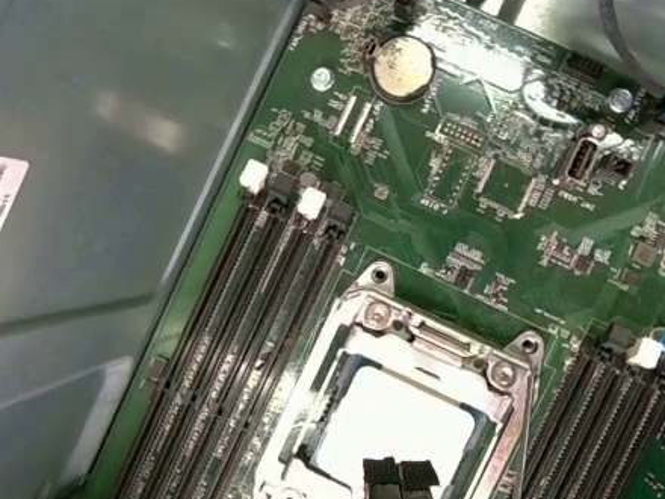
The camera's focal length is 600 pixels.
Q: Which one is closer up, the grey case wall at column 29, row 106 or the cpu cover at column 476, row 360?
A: The grey case wall
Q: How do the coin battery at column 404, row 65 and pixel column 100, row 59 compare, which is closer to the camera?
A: Pixel column 100, row 59
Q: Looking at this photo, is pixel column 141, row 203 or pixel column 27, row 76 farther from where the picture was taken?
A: Pixel column 141, row 203
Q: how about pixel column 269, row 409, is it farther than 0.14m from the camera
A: Yes
